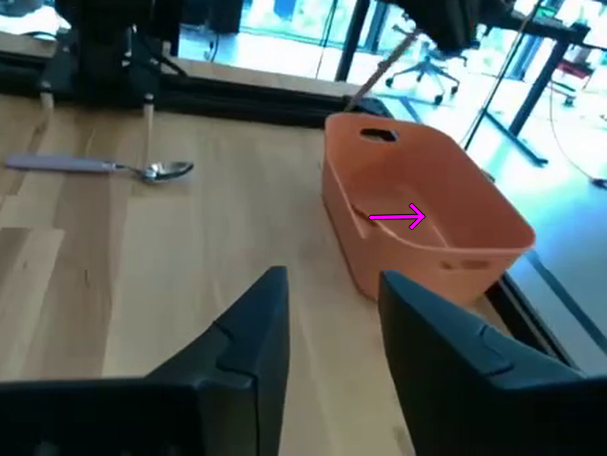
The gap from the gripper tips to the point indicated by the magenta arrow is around 38.8 centimetres.
